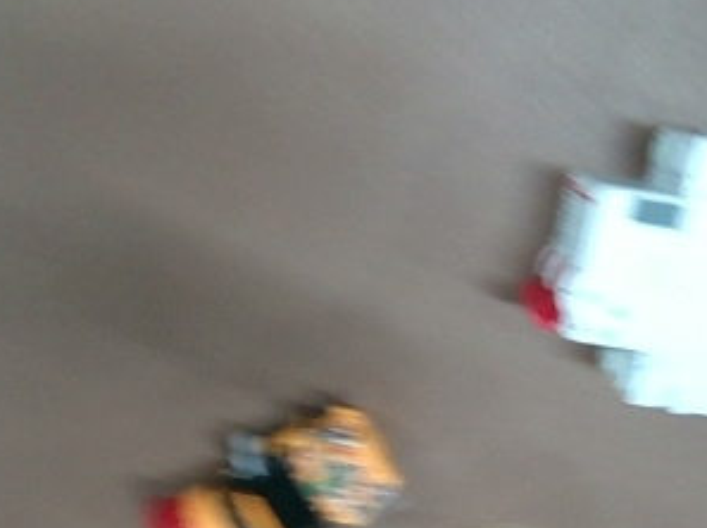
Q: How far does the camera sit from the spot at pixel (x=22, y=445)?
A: 12.2in.
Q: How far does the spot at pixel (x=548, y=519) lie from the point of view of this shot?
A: 12.4in.
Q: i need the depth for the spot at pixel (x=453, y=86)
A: 11.1in.
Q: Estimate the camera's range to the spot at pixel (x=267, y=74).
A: 11.1in.
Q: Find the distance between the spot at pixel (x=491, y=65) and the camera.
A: 11.0in.
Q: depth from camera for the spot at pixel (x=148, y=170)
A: 11.3in.
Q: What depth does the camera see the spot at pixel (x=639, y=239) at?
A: 10.1in.
